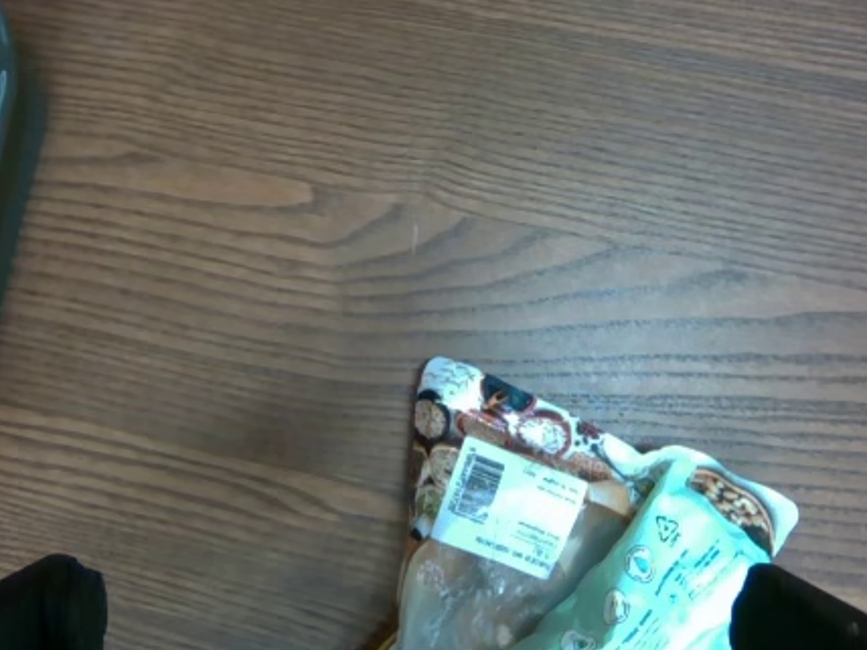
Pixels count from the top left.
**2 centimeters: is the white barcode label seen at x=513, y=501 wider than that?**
yes

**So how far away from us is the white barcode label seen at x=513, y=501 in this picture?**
about 24.0 centimeters

